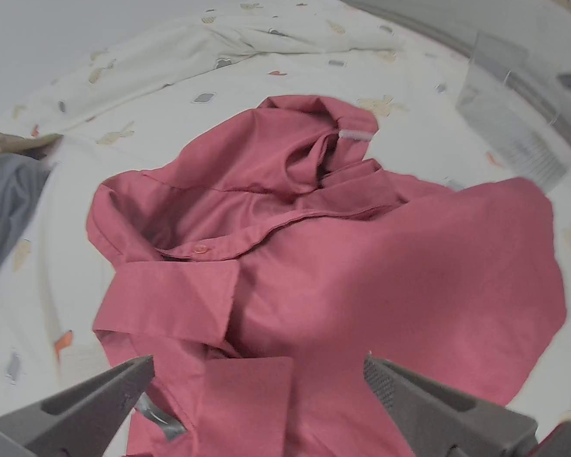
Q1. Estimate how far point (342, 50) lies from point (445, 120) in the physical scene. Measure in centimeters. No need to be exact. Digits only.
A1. 30

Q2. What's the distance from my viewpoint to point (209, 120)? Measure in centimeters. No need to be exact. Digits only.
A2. 32

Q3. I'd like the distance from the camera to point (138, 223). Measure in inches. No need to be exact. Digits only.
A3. 7

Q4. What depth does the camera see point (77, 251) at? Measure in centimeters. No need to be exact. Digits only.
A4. 20

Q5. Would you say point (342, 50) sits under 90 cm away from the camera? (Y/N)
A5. Y.

